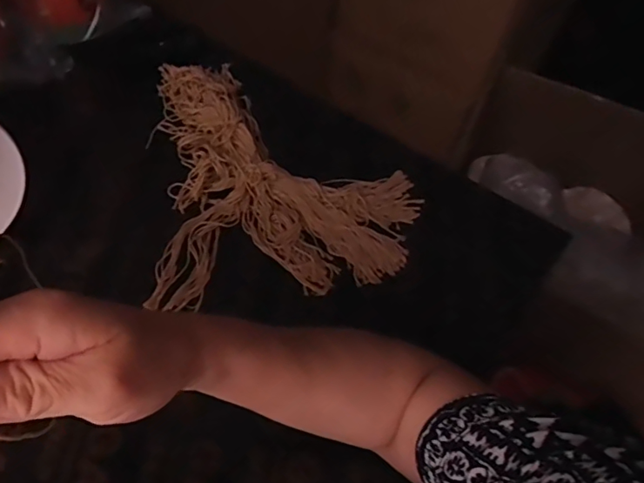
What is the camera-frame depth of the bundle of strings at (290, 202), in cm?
58.2
